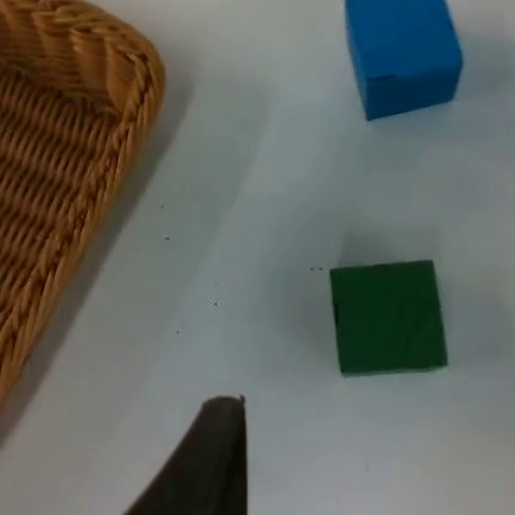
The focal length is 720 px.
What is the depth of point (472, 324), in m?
0.374
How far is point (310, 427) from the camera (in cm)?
37.2
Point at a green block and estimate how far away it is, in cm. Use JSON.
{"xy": [387, 307], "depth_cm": 33.1}
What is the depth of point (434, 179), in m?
0.393
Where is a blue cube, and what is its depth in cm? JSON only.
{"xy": [405, 51], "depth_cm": 36.0}
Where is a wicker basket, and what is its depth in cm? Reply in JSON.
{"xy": [31, 93], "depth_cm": 42.3}
